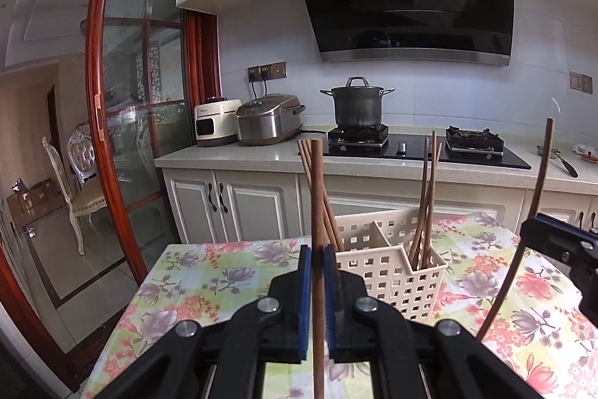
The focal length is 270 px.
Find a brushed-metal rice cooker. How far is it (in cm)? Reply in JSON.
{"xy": [270, 119], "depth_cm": 109.4}
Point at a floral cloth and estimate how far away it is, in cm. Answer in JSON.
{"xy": [210, 298], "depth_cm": 38.8}
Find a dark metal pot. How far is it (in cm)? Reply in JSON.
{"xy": [358, 104], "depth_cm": 93.1}
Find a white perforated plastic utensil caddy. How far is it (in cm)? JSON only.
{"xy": [377, 240], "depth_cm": 32.0}
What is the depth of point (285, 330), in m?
0.07
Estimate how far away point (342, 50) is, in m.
1.10
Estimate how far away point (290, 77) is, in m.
1.35
